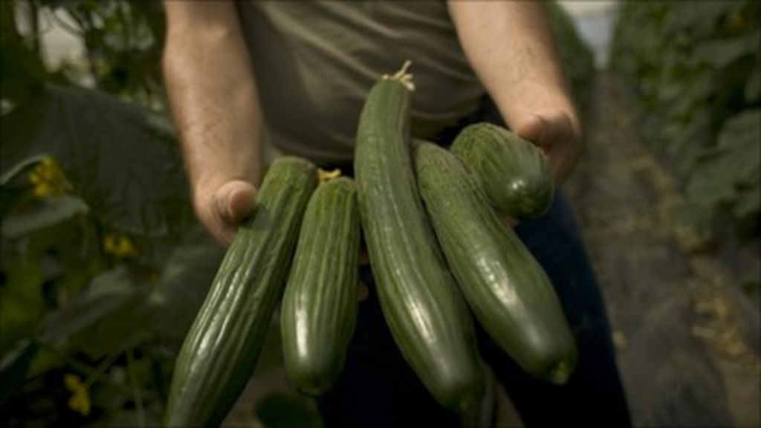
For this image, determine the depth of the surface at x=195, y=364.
41.7 inches.
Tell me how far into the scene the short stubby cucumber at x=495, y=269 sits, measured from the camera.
41.8 inches.
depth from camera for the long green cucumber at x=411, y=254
43.3 inches.
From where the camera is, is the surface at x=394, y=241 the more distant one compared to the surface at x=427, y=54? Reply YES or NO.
NO.
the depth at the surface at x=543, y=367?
40.0 inches.
